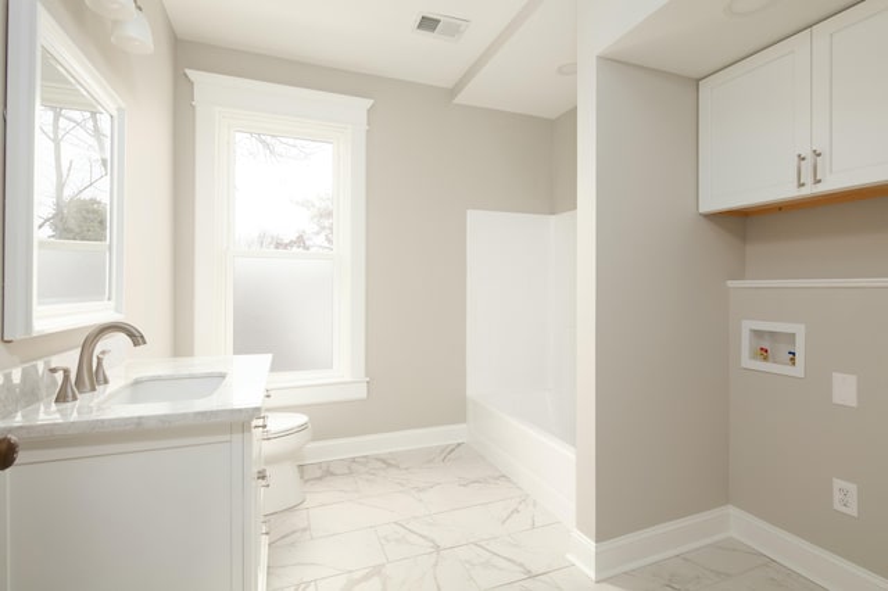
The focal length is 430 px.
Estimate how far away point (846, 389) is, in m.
1.73
